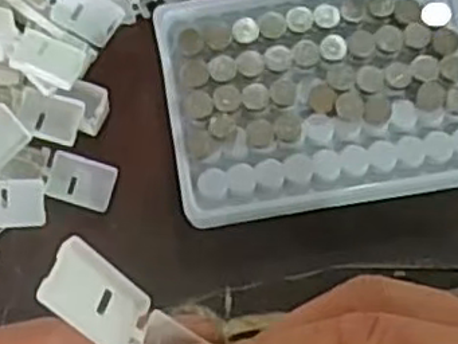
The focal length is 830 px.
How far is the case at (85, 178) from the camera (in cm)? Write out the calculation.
Opposite edges: (47, 171), (113, 192)
True size ≈ 3.0 cm
Size in pixels = √((113 - 47)² + (192 - 171)²) = 69 px
Distance = focal length × true size / size in pixels = 830 × 3.0 / 69 = 36.1 cm
